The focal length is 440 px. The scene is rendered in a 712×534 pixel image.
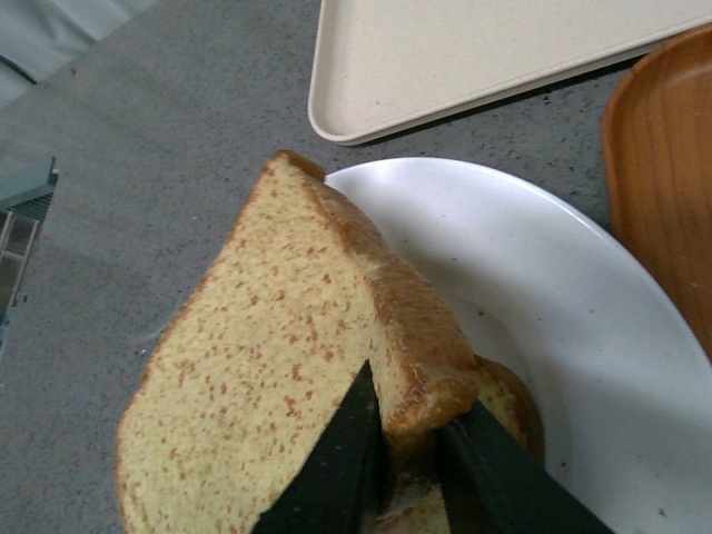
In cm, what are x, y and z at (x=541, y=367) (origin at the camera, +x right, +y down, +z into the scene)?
(5.7, 3.0, 13.7)

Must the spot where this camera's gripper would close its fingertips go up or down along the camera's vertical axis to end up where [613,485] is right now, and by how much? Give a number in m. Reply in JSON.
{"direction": "down", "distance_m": 0.034}

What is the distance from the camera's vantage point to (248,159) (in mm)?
286

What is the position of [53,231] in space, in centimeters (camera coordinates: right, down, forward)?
(-30.4, -4.0, 44.0)

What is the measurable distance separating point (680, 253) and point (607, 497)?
0.251 feet

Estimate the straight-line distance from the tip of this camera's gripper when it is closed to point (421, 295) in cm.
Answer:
1.8

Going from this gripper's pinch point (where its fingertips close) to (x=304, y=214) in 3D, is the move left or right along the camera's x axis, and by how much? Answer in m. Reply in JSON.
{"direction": "left", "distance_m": 0.025}

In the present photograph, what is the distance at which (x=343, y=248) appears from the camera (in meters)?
0.123

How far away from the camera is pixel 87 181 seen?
0.425 meters

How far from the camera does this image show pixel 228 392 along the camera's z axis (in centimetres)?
14.0

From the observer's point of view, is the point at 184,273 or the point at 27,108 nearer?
the point at 184,273

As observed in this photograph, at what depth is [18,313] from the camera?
434mm

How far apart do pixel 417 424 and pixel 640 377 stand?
0.243 ft

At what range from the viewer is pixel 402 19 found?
0.785 ft

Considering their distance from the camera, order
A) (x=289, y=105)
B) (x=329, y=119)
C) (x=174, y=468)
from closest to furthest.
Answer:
(x=174, y=468) < (x=329, y=119) < (x=289, y=105)

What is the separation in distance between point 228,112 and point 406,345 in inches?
11.30

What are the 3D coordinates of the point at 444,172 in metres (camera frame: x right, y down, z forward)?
(0.032, -0.036, 0.160)

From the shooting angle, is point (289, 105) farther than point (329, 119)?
Yes

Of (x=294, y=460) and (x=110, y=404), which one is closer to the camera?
(x=294, y=460)

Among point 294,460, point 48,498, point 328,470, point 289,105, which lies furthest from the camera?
point 48,498

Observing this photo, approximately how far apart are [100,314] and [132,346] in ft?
0.202

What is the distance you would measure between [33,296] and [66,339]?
0.102 meters

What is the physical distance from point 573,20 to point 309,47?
16.4 centimetres

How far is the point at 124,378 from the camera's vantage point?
298 mm

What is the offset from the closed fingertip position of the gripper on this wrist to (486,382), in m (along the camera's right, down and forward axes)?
(0.030, 0.009, 0.027)

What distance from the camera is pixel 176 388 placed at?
0.517ft

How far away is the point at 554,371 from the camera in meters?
0.133
